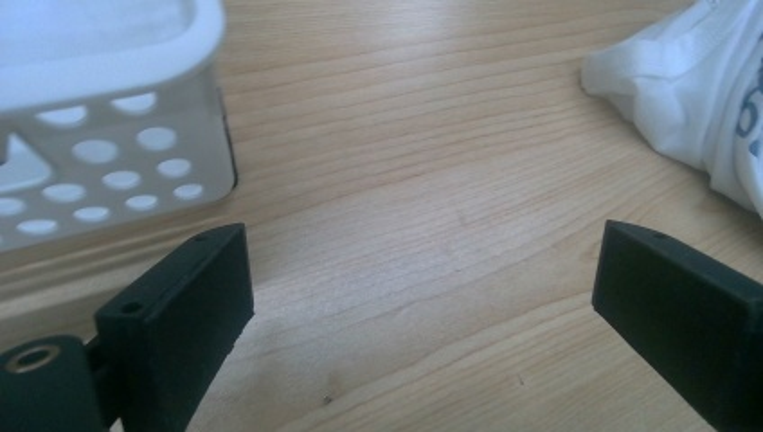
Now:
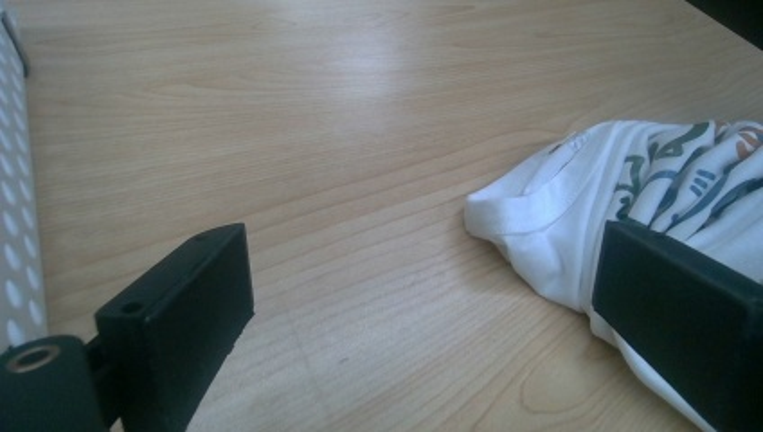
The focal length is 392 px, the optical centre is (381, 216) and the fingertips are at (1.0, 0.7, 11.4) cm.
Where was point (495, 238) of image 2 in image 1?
[622, 84]
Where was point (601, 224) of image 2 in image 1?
[742, 72]
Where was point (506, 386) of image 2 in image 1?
[623, 219]
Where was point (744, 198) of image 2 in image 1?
out of view
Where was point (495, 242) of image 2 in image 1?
[619, 91]
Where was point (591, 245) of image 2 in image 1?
[726, 93]
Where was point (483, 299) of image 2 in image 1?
[598, 147]
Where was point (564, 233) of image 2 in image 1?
[694, 85]
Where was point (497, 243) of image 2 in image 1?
[619, 94]
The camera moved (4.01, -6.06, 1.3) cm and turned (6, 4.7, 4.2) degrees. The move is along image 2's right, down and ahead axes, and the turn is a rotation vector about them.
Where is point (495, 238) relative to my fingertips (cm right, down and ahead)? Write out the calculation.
Same point in image 1: (622, 84)
Lens distortion: small
Without the rotation = (622, 84) rotated by (-6, -4.7, -4.2) degrees = (565, 118)
Disparity in y = 118 - 238 = -120 px
Pixels from centre = 118 - 216 = -98 px
Depth = (focal length * move down - pixels from centre * move ahead) / disparity = (392 * (-6.06) - (-98) * 1.3) / (-120) = (-2375.52 - (-127.4)) / (-120) = -2248.12 / (-120) = 18.7 cm
Right of the camera = (x - centre x) * depth / focal length = (495 - 381) * 18.7 / 392 = 5.4 cm
Down from the camera = (y - centre y) * depth / focal length = (238 - 216) * 18.7 / 392 = 1.0 cm
From the fingertips = (right, down, depth) - fingertips = (5.4, 1.0, 18.7) - (1.0, 0.7, 11.4) = (4.4, 0.3, 7.3) cm
Between the fingers? no
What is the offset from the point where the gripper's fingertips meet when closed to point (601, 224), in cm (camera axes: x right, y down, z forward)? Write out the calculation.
Same point in image 1: (742, 72)
Lens distortion: small
Without the rotation = (742, 72) rotated by (-6, -4.7, -4.2) degrees = (667, 103)
Disparity in y = 103 - 224 = -121 px
Pixels from centre = 103 - 216 = -113 px
Depth = (focal length * move down - pixels from centre * move ahead) / disparity = (392 * (-6.06) - (-113) * 1.3) / (-121) = (-2375.52 - (-146.9)) / (-121) = -2228.62 / (-121) = 18.4 cm
Right of the camera = (x - centre x) * depth / focal length = (601 - 381) * 18.4 / 392 = 10.3 cm
Down from the camera = (y - centre y) * depth / focal length = (224 - 216) * 18.4 / 392 = 0.4 cm
From the fingertips = (right, down, depth) - fingertips = (10.3, 0.4, 18.4) - (1.0, 0.7, 11.4) = (9.3, -0.3, 7.0) cm
Between the fingers? no
